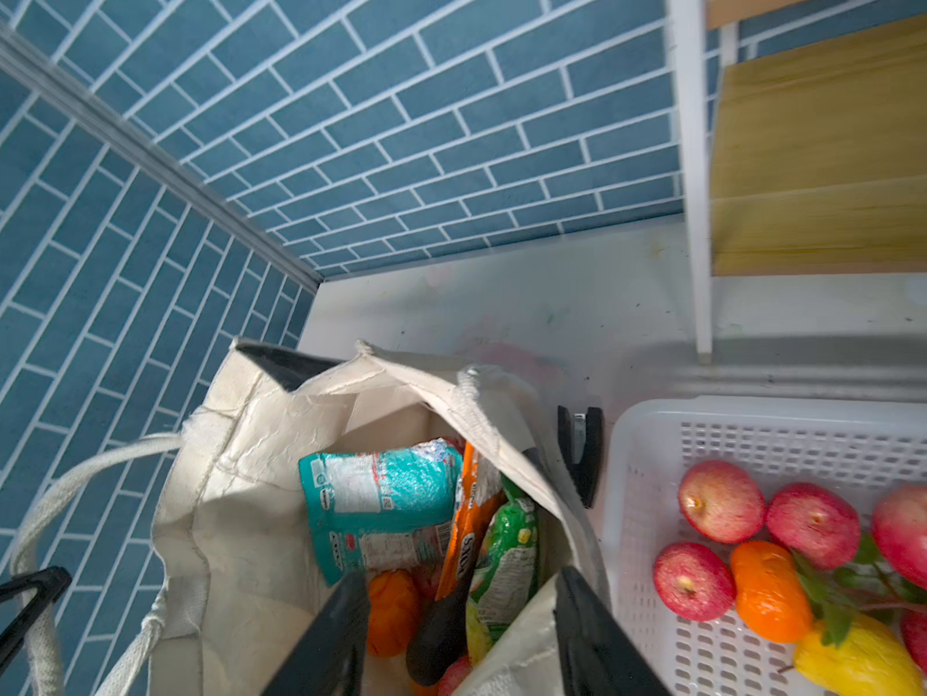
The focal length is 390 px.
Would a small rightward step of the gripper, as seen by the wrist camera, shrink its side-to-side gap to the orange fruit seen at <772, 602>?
yes

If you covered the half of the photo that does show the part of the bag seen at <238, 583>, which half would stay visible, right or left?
right

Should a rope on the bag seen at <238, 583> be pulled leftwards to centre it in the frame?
no

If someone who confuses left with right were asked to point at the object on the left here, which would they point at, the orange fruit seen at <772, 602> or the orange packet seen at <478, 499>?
the orange fruit

